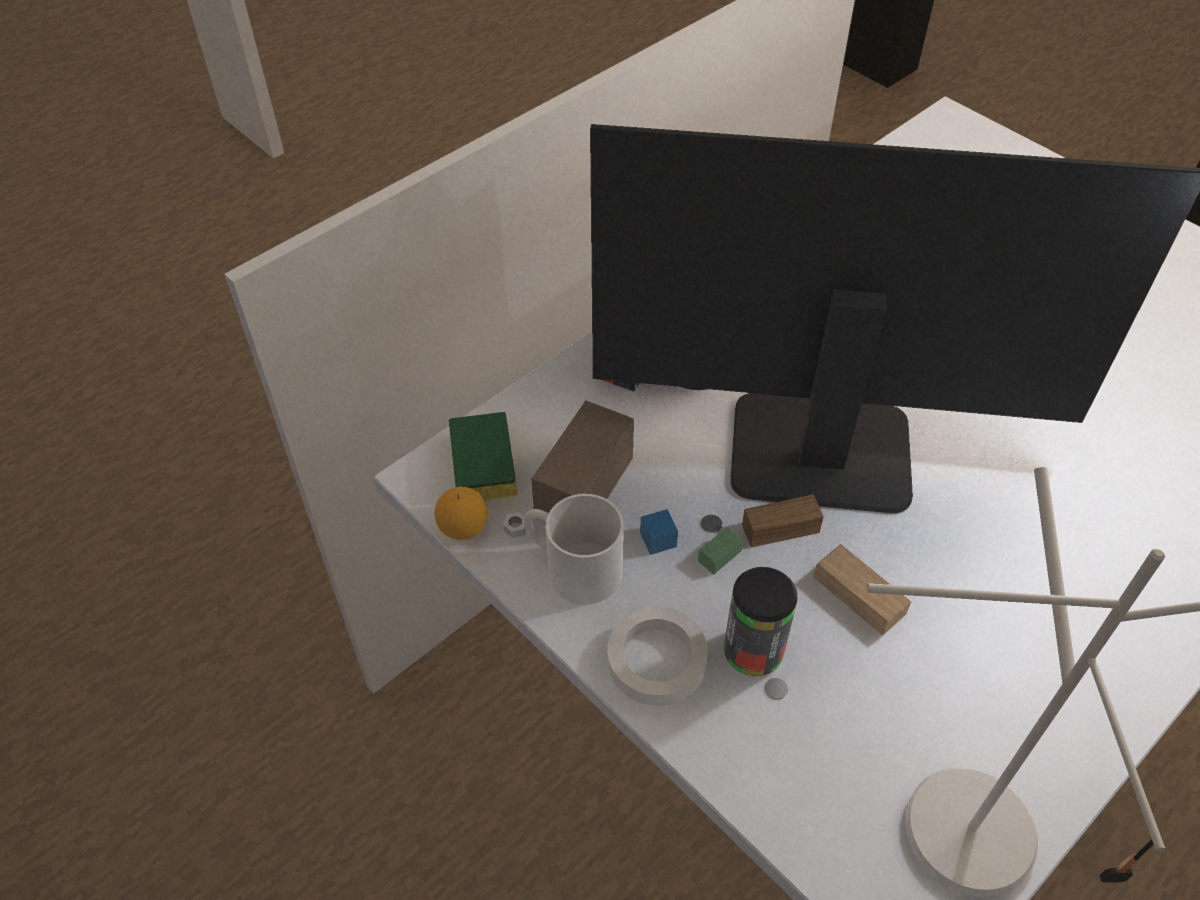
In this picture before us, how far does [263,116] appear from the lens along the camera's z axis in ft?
10.275

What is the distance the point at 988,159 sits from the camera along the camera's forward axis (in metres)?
1.063

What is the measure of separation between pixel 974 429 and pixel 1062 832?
521 mm

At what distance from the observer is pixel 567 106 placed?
5.239 ft

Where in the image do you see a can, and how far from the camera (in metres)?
(759,620), 1.139 metres

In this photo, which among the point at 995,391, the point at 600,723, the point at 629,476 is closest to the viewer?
the point at 995,391

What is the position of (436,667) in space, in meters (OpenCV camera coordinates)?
(-0.320, 0.425, 2.222)

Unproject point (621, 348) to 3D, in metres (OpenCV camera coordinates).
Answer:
(0.025, -0.118, 1.320)

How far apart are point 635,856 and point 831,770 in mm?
926

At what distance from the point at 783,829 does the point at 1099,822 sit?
1.180 m

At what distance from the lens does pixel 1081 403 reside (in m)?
1.296

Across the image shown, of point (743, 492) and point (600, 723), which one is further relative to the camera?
point (600, 723)

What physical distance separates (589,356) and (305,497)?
0.499 meters

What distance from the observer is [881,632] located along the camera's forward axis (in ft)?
4.131

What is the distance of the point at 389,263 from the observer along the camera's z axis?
1529 millimetres

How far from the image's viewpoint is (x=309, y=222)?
3065 mm

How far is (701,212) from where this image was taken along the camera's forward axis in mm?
1152

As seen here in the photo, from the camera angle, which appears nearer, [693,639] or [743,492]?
[693,639]
